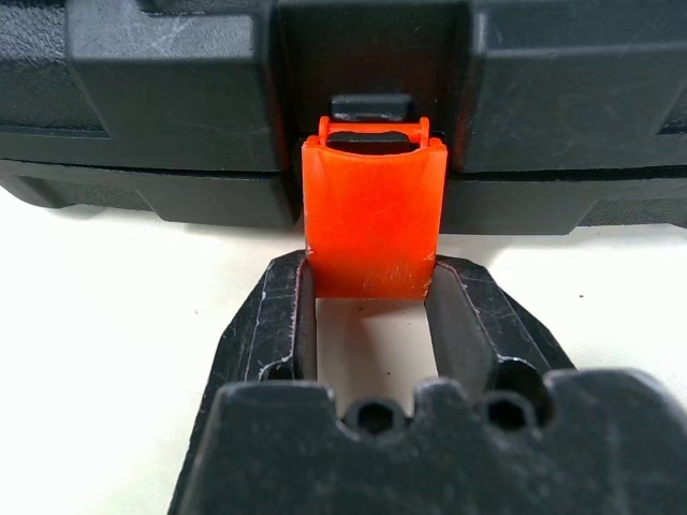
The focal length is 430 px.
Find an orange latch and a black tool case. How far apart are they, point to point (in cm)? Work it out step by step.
Orange latch: at (370, 206), depth ≈ 8.5 cm
Black tool case: at (175, 107), depth ≈ 7.4 cm
Difference in the image plane ≈ 3.9 cm
Depth difference = 8.5 - 7.4 = 1.1 cm
Distance = √(difference in the image plane² + depth difference²) = √(3.9² + 1.1²) = 4.1 cm
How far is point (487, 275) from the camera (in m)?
0.08
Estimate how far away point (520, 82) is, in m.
0.07
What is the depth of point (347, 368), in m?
0.11
